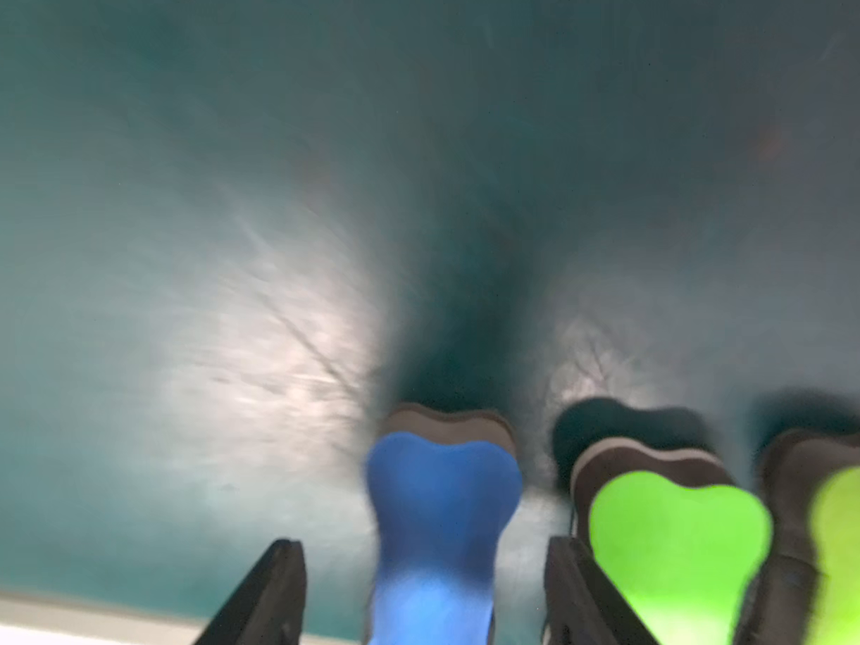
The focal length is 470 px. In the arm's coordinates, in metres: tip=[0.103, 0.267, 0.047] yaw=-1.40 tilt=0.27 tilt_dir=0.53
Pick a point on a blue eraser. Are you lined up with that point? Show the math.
Blue eraser: at (442, 498)
Where the gripper would land: (432, 521)
Error right in the image ≈ 0.002 m
Error up in the image ≈ 0.006 m
Image right, in the arm's axes = (cos(yaw), sin(yaw)) = (cos(-1.40), sin(-1.40)) = (0.170, -0.985)
Image up, in the arm's axes = (-sin(yaw), cos(yaw)) = (0.985, 0.170)
Move = error right × image right + error up × image up = 0.002 × (0.170, -0.985) + 0.006 × (0.985, 0.170) = (0.006, -0.001) m
Goal = tip + move = (0.103, 0.267) + (0.006, -0.001) = (0.109, 0.266) m
Length of the move = √(0.006² + (-0.001)²) = 0.006 m
Lined up (within 0.02 m)? 0.006 < 0.02, so yes
